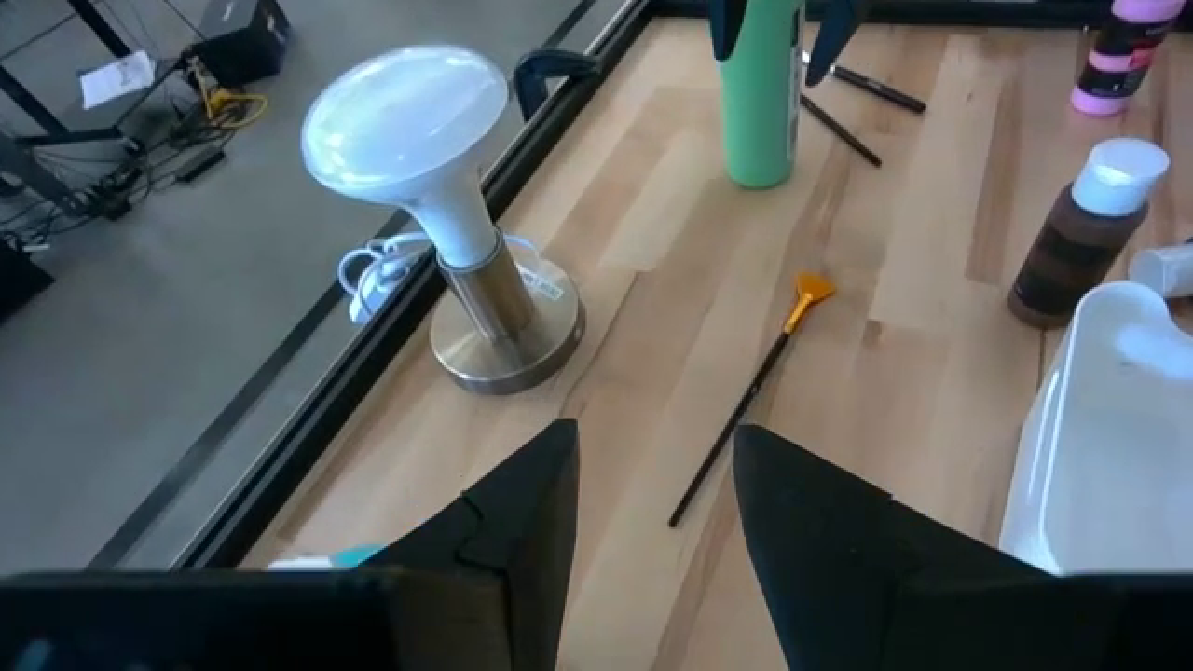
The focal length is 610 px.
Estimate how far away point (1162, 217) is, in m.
0.345
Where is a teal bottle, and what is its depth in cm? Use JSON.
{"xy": [748, 99], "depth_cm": 37.5}
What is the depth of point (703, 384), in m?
0.341
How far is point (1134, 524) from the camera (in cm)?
25.4
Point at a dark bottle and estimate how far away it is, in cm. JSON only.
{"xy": [1100, 207], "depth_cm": 26.0}
